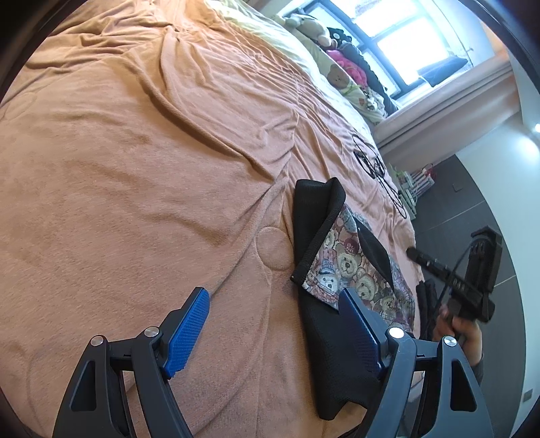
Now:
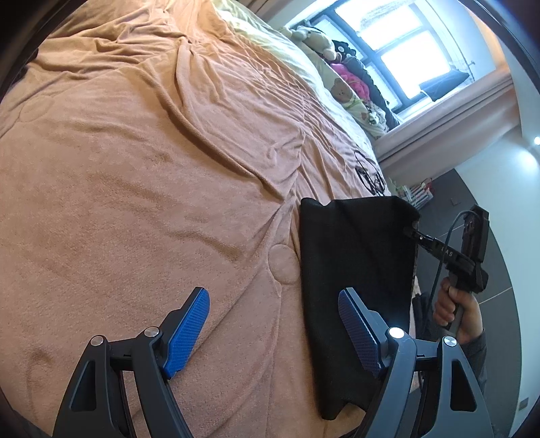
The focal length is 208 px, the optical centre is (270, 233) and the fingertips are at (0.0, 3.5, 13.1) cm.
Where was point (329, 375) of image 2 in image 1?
[327, 371]
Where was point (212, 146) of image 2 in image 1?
[195, 127]
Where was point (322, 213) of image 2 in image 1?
[318, 195]
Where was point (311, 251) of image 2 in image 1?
[305, 235]
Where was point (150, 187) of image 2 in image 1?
[126, 170]
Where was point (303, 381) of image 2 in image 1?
[298, 378]
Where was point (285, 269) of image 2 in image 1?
[275, 254]
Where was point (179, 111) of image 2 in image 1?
[161, 94]
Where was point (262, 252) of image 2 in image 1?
[248, 235]
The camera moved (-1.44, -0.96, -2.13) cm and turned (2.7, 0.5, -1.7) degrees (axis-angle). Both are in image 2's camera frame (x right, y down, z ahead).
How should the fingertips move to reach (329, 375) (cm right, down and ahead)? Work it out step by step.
Same point in image 1: (327, 371)
Lens distortion: too large to triangulate
Depth by eye ≈ 18.8 cm
Right of the camera ≈ 6.7 cm
Down from the camera ≈ 16.0 cm
From the fingertips = (right, down, depth) − fingertips = (6.7, 16.0, 18.8) − (0.0, 3.5, 13.1) = (6.7, 12.5, 5.7) cm
Would closing now pinch that exact spot? no
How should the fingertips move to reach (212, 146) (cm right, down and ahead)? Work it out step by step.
Same point in image 1: (195, 127)
Lens distortion: too large to triangulate
Depth by eye ≈ 23.0 cm
Right of the camera ≈ -7.1 cm
Down from the camera ≈ -10.5 cm
From the fingertips = (right, down, depth) − fingertips = (-7.1, -10.5, 23.0) − (0.0, 3.5, 13.1) = (-7.1, -14.0, 9.9) cm
Would closing now pinch that exact spot? no
